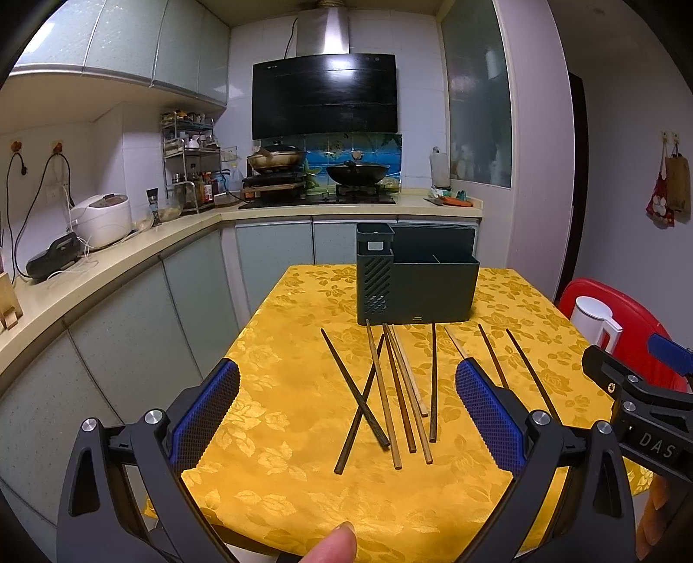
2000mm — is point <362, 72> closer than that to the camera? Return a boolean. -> true
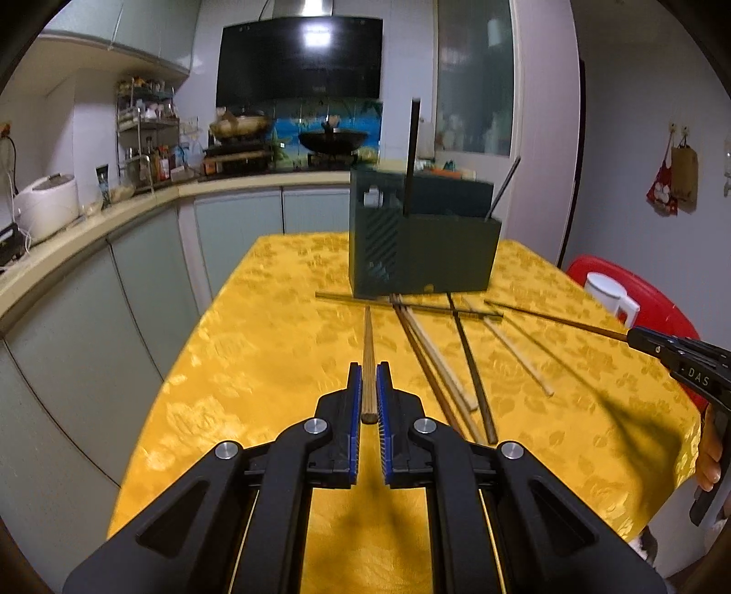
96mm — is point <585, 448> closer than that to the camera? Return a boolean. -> false
